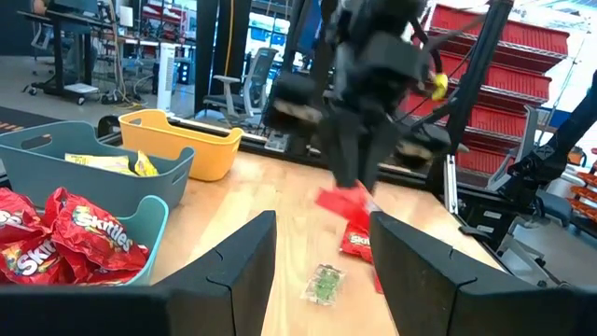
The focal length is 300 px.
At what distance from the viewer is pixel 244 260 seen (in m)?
0.07

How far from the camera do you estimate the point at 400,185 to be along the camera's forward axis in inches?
31.43

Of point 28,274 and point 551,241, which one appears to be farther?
point 551,241

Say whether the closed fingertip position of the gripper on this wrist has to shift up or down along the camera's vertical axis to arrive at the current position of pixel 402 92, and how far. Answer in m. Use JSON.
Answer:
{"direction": "up", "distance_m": 0.092}

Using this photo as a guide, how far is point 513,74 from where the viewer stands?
8.938ft

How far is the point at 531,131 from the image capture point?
2.15 metres

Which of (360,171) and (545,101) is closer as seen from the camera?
(360,171)

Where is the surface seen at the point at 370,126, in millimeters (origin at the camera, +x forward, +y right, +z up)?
(295, 68, 44)

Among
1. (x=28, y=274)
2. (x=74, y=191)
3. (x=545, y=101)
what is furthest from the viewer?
(x=545, y=101)

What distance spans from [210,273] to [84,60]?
182.28 inches

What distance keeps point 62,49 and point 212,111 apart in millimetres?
1946

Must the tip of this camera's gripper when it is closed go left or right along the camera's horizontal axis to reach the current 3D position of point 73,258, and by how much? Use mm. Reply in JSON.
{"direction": "left", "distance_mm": 187}

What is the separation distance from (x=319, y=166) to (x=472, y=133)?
8.656 feet

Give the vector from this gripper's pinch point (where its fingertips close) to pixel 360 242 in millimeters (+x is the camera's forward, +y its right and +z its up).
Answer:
(329, 76, -84)

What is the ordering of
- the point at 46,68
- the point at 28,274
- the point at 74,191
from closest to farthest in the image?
the point at 28,274
the point at 74,191
the point at 46,68

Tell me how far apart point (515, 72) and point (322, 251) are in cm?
316.2

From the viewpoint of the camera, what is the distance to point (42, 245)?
0.23 m

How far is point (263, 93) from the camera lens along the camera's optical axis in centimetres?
314.8

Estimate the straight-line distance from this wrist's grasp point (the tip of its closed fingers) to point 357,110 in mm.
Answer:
203

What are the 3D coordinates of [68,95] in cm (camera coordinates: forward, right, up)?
(352.0, -273.3, 88.9)

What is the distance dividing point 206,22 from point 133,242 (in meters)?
3.31

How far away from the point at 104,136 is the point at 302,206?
0.42 metres

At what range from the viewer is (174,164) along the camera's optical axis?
0.47 metres

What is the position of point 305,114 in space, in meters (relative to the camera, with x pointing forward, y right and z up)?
(0.291, 0.004, 0.055)

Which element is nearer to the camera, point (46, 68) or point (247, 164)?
point (247, 164)

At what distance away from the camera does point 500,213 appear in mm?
807

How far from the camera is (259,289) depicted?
0.08 m
